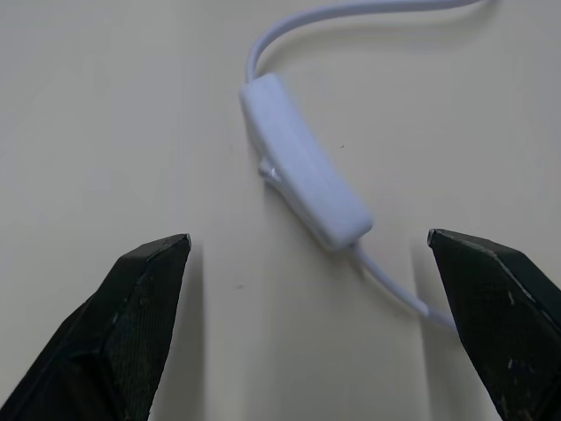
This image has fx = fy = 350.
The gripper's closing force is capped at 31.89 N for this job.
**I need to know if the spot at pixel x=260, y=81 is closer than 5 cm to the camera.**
nope

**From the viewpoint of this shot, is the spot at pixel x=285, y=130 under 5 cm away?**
nope

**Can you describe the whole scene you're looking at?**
I see a pale, plain surface with a white inline piece, which looks like a cord switch, lying on it at an angle. A thin white cord runs out of both of its ends, one part curving off toward the top right and the other heading toward my right finger. My two dark gripper fingers reach in from the lower left and lower right.

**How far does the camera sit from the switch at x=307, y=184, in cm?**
~10.1 cm

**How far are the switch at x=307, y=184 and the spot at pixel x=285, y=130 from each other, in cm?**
~1.8 cm

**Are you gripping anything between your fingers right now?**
No, my fingers are open and nothing is held between them.

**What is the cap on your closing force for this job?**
31.89 N

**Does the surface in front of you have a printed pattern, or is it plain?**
It is plain and pale, with only a few tiny dark specks or faint smudges.

